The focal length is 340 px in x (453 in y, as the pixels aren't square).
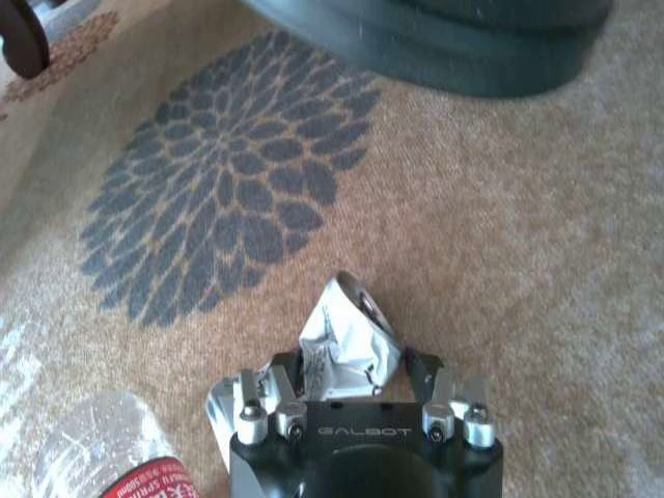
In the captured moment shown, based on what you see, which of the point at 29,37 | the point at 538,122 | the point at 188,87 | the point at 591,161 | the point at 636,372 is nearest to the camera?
the point at 636,372

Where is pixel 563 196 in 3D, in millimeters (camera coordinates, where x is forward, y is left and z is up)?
(230, -155, 29)

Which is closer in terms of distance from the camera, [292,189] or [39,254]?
[292,189]

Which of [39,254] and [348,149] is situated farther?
[39,254]

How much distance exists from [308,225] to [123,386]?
179mm

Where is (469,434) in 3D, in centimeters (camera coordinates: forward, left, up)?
(11.9, -4.7, -4.8)

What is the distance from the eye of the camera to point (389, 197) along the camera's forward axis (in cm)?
27.8

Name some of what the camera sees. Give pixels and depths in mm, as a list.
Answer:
- crumpled silvery wrapper [347, 346]: 192 mm

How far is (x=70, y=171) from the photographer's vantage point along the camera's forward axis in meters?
0.490

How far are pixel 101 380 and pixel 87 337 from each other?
49 mm

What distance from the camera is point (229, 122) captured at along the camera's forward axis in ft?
1.360

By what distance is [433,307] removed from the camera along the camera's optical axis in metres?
0.222

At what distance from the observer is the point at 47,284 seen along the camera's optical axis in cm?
37.1

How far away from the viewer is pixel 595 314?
0.190 metres

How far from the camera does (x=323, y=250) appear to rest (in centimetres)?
27.3

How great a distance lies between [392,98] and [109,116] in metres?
0.471

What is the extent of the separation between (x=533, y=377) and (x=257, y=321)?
0.607ft

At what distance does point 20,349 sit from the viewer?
33.3cm
